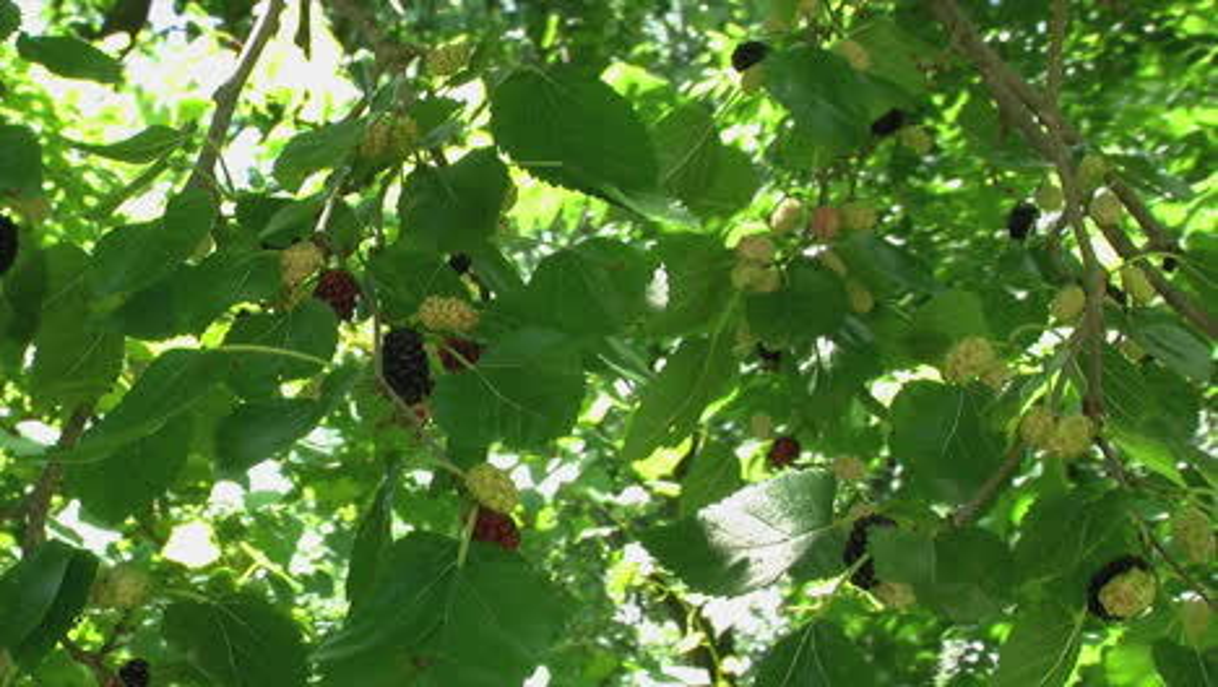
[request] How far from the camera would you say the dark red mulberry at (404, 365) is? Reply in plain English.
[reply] Close to 59.9 cm.
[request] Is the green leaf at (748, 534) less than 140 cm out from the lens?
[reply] Yes.
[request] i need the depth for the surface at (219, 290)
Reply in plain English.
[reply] Estimated at 60.3 cm.
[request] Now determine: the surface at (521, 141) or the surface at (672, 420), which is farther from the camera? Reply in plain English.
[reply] The farther one is the surface at (672, 420).
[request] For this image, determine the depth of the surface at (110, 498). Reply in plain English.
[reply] 65.6 cm, roughly.
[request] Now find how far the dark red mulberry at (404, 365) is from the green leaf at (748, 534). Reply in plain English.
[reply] Around 11.5 cm, point to point.
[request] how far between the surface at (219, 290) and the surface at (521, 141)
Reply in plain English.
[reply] About 9.9 cm apart.
